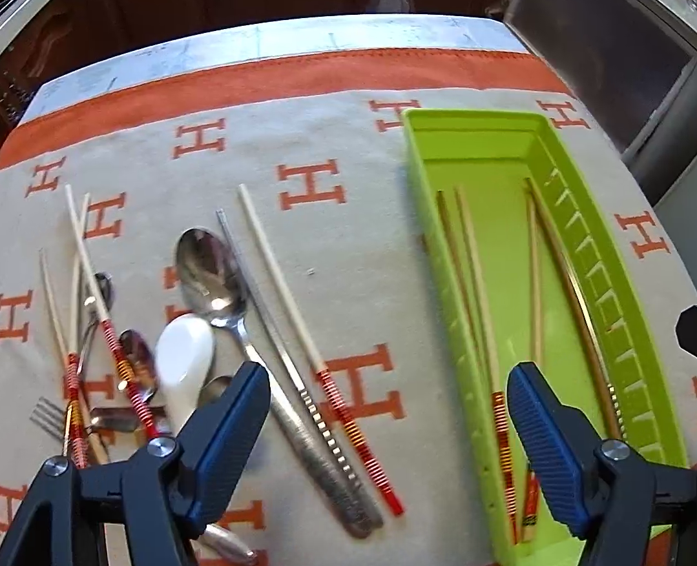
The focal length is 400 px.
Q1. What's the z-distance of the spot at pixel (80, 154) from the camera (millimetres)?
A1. 313 millimeters from the camera.

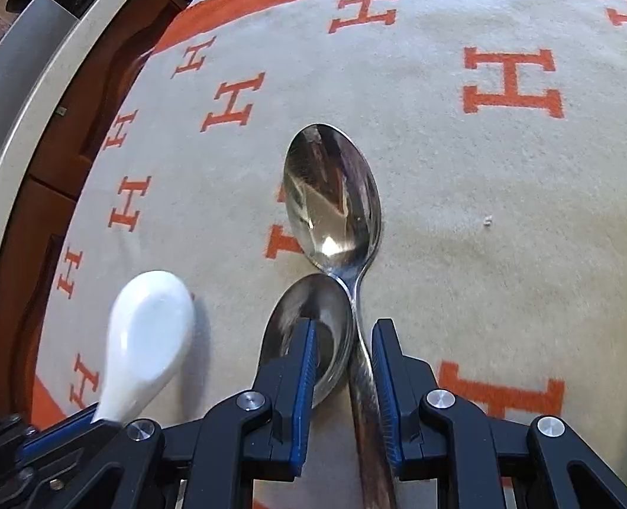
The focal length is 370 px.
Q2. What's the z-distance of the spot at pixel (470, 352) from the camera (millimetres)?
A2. 116 millimeters from the camera.

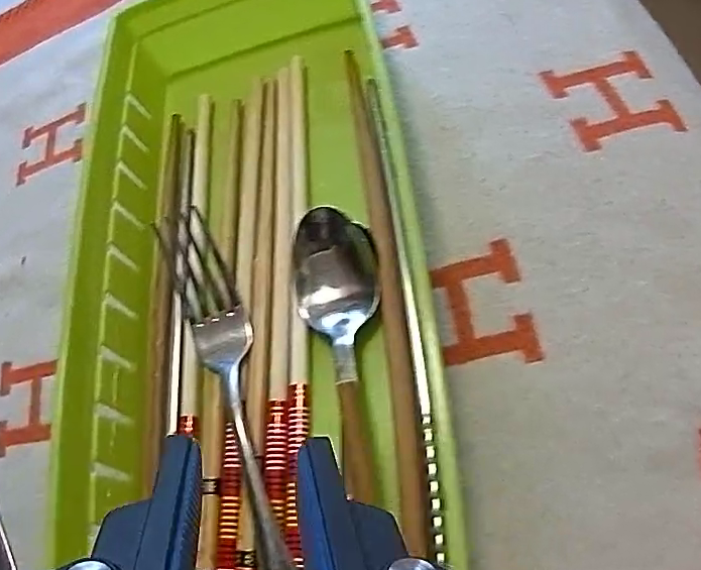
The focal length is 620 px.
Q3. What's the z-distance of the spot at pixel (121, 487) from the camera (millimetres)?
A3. 189 millimeters from the camera.

